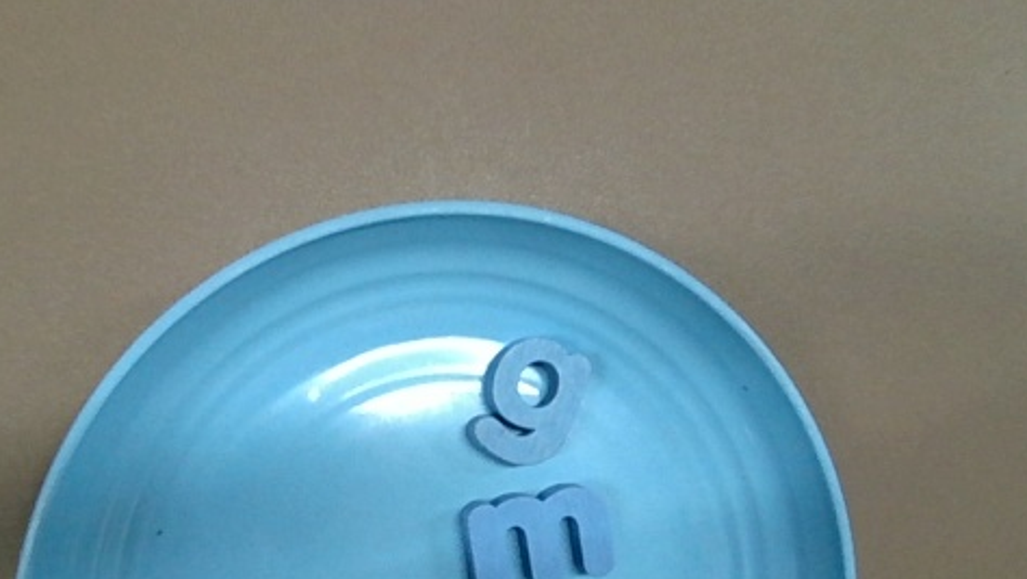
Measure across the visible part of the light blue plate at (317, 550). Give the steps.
True size ≈ 19.0 cm
Edges: (24, 550), (850, 550)
Size in the image = 850 - 24 = 826 px
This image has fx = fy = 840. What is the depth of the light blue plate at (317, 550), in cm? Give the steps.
Depth = focal length * true size / size in the image = 840 * 19.0 / 826 = 19.3 cm
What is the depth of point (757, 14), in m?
0.229
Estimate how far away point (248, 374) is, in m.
0.197
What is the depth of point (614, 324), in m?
0.213
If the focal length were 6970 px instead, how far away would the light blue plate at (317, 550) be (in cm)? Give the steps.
Depth = focal length * true size / size in the image = 6970 * 19.0 / 826 = 160.3 cm
